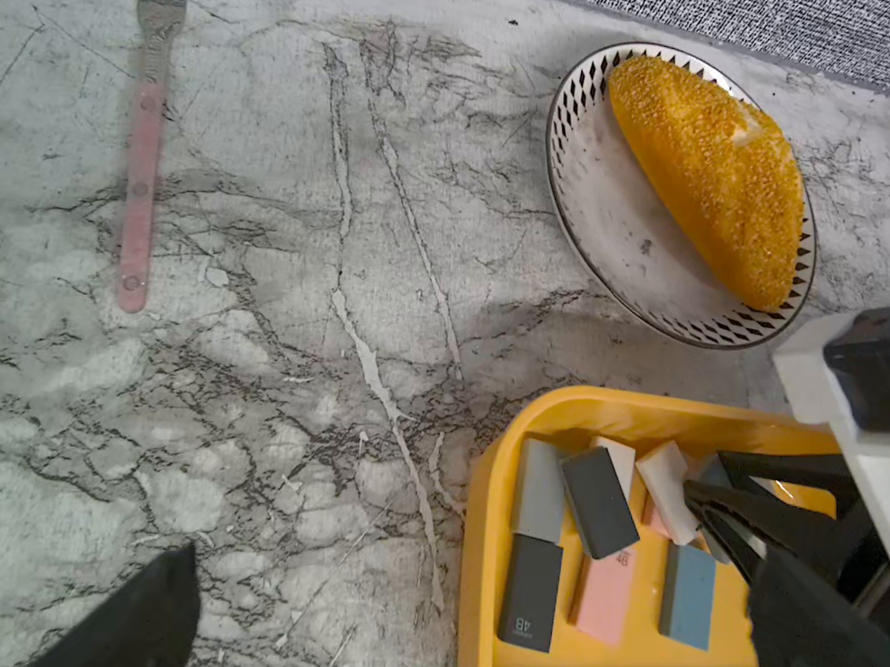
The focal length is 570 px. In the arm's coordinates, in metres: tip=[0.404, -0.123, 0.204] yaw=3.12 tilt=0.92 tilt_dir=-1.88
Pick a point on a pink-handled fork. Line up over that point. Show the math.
Pink-handled fork: at (145, 152)
Where the gripper would land: (320, 537)
Error right in the picture ≈ -0.102 m
Error up in the picture ≈ 0.168 m
Picture right, in the arm's axes = (cos(yaw), sin(yaw)) = (cos(3.12), sin(3.12)) = (-1.000, 0.022)
Picture up, in the arm's axes = (-sin(yaw), cos(yaw)) = (-0.022, -1.000)
Move = error right * picture right + error up * picture up = -0.102 * (-1.000, 0.022) + 0.168 * (-0.022, -1.000) = (0.098, -0.170) m
New position = tip + move = (0.404, -0.123) + (0.098, -0.170) = (0.502, -0.293) m
Distance to move = sqrt(0.098^2 + (-0.170)^2) = 0.196 m
Lined up before the move (within 0.02 m)? 0.196 >= 0.02, so no
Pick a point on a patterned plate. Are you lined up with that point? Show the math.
Patterned plate: at (598, 232)
Where the gripper would land: (320, 537)
Error right in the picture ≈ 0.156 m
Error up in the picture ≈ 0.160 m
Picture right, in the arm's axes = (cos(yaw), sin(yaw)) = (cos(3.12), sin(3.12)) = (-1.000, 0.022)
Picture up, in the arm's axes = (-sin(yaw), cos(yaw)) = (-0.022, -1.000)
Move = error right * picture right + error up * picture up = 0.156 * (-1.000, 0.022) + 0.160 * (-0.022, -1.000) = (-0.160, -0.157) m
New position = tip + move = (0.404, -0.123) + (-0.160, -0.157) = (0.244, -0.280) m
Distance to move = sqrt((-0.160)^2 + (-0.157)^2) = 0.224 m
Lined up (within 0.02 m)? 0.224 >= 0.02, so no
